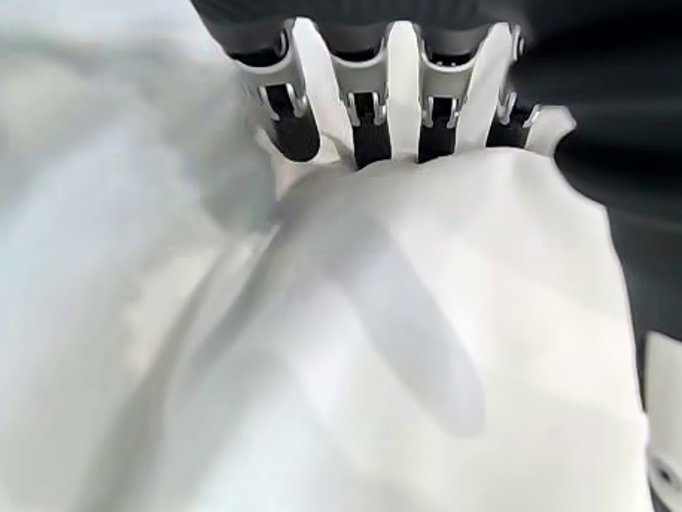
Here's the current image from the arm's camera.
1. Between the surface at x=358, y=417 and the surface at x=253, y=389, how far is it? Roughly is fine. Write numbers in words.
three centimetres
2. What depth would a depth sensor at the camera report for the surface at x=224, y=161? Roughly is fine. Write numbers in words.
seventeen centimetres
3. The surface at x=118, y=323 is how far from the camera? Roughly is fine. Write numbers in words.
fifteen centimetres
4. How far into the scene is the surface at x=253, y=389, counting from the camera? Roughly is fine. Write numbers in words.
thirteen centimetres
